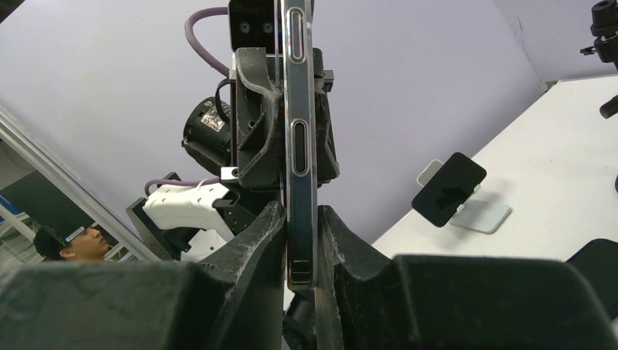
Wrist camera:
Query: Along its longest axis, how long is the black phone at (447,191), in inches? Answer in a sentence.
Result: The overall length of the black phone at (447,191) works out to 5.6 inches.
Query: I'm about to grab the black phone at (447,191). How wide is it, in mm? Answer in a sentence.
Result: The physical width of the black phone at (447,191) comes out to 70 millimeters.
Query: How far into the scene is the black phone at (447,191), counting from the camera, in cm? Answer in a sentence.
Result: Along the camera's viewing axis, the black phone at (447,191) is 57.9 centimeters out.
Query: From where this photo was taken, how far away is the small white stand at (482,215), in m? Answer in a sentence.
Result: Looking through the camera, the small white stand at (482,215) is about 0.577 meters away.
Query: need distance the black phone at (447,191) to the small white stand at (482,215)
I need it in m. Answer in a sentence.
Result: The distance of the black phone at (447,191) from the small white stand at (482,215) is about 0.078 meters.
